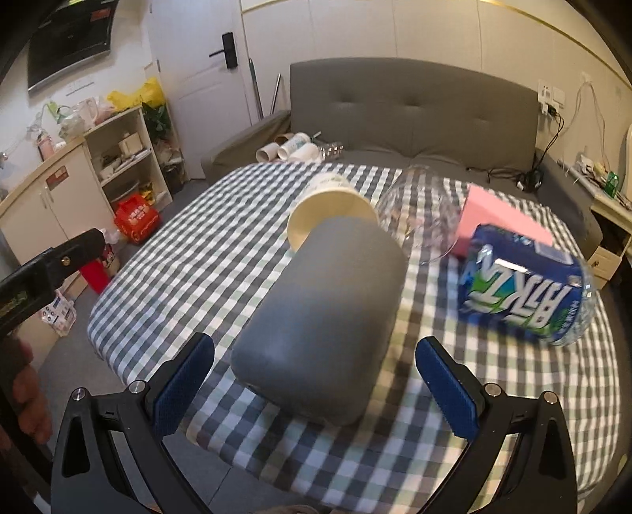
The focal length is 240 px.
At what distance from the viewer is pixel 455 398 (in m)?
0.066

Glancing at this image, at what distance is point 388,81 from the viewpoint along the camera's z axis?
77.2cm

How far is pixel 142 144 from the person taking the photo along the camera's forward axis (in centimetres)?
125.6

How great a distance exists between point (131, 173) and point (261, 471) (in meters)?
1.988

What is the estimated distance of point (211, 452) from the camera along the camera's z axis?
0.108 m

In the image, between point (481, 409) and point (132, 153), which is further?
point (132, 153)

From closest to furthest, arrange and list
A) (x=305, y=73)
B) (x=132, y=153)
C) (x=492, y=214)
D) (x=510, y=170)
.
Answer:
(x=492, y=214) → (x=510, y=170) → (x=305, y=73) → (x=132, y=153)

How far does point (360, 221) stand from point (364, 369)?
7.9cm

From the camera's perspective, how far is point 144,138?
1229 mm

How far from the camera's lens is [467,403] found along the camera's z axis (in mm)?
58

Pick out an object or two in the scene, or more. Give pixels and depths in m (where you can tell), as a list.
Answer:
- pink box (502, 218): 0.154 m
- clear bowl (419, 214)
- blue bottle (521, 285): 0.108 m
- grey cup (324, 316): 0.098 m

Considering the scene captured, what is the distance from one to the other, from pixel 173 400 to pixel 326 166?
0.376 metres

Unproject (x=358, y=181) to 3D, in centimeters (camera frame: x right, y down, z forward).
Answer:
(6.1, -11.8, 32.4)

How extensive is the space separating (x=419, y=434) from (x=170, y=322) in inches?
8.02

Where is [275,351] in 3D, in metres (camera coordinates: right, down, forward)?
(-0.015, 0.033, 0.089)

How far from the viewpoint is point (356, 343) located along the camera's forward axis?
0.095 meters

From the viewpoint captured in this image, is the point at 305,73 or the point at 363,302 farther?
the point at 305,73

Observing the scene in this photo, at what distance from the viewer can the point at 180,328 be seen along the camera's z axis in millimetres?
175
